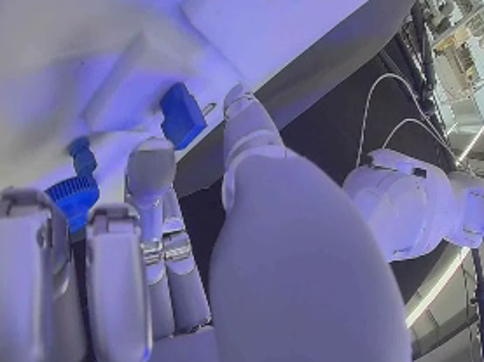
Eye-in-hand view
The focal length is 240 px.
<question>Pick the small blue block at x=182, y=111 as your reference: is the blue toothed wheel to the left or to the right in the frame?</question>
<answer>left</answer>
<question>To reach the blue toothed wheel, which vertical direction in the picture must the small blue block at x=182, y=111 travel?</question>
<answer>down</answer>
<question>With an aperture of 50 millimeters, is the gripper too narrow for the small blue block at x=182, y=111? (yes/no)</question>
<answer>no</answer>
